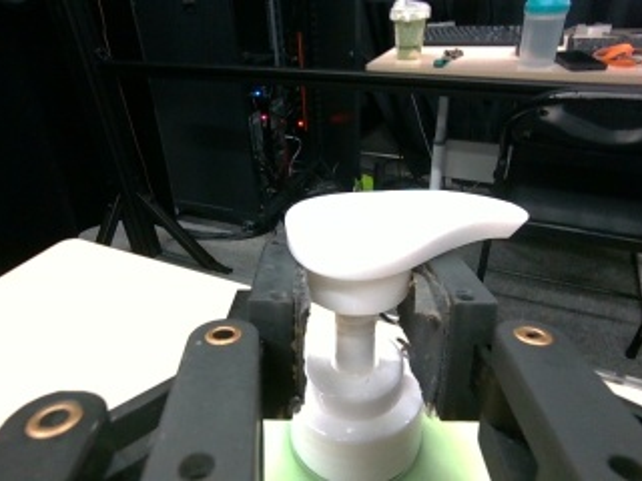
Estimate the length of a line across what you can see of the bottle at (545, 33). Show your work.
True size ≈ 8.1 cm
Edges: (523, 30), (561, 35)
Apparent size = √((561 - 523)² + (35 - 30)²) = 38 px
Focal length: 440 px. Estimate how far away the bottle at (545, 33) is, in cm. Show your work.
Distance from the camera = focal length · true size / apparent size = 440 · 8.1 / 38 = 93.8 cm
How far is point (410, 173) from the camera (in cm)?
216.4
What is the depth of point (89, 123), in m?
1.424
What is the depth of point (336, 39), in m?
1.682
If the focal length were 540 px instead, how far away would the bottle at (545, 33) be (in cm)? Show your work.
Distance from the camera = focal length · true size / apparent size = 540 · 8.1 / 38 = 115.1 cm
